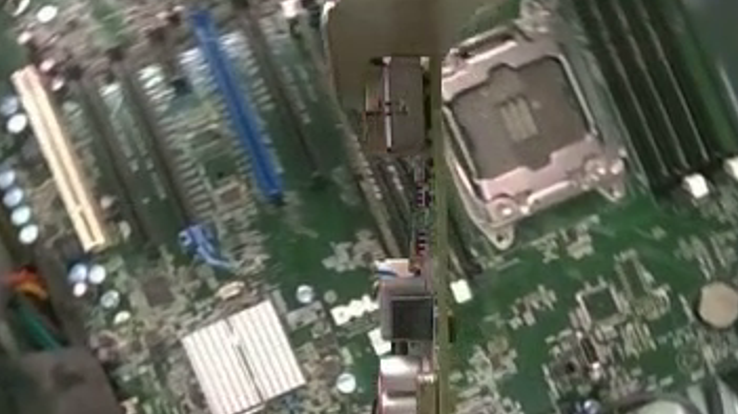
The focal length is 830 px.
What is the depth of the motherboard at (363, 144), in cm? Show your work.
Real size ≈ 30.5 cm
Edges: (64, 263), (684, 18)
Size in the image = sqrt((684 - 64)^2 + (263 - 18)^2) = 667 px
Distance from the camera = focal length * real size / size in the image = 830 * 30.5 / 667 = 38.0 cm
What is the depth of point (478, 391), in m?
0.378
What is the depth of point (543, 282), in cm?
37.9
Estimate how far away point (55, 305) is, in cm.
35.4
